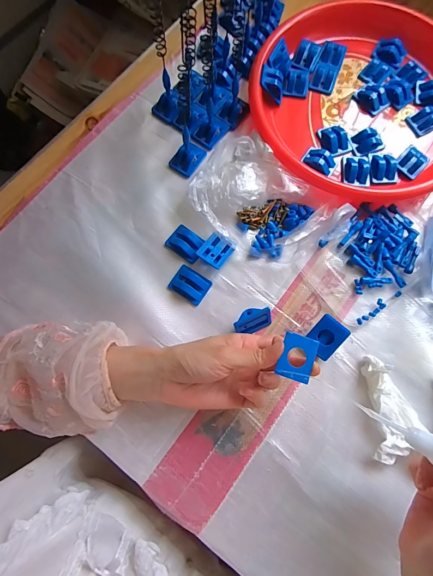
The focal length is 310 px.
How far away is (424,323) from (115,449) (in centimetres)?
38.1

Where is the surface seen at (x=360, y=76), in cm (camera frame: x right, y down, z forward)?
(20.7, -30.4, 44.4)

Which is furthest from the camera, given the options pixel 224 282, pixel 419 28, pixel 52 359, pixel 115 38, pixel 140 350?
pixel 115 38

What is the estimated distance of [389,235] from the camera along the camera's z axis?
1.253 ft

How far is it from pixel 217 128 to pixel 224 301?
0.760 feet

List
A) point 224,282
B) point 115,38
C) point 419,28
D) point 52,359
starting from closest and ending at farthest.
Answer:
point 52,359 → point 224,282 → point 419,28 → point 115,38

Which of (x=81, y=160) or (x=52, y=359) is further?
(x=81, y=160)

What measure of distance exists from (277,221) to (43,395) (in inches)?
12.35

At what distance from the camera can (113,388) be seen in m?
0.299

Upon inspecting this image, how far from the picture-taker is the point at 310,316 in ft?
1.209

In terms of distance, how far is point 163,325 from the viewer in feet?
1.185

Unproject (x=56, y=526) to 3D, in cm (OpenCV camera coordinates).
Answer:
(-14.4, 21.6, 28.0)

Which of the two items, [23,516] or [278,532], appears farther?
[278,532]

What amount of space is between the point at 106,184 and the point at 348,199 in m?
0.313

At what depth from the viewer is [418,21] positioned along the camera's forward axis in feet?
1.406

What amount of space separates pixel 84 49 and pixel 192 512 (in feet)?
4.126

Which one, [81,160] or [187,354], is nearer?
[187,354]

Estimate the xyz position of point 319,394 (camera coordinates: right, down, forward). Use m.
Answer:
(0.116, 0.121, 0.350)

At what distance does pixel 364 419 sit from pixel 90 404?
29.0 centimetres

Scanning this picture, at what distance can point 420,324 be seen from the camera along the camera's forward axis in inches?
14.57

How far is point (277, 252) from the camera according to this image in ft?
1.231

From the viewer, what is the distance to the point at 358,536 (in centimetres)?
31.8

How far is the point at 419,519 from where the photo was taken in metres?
0.270
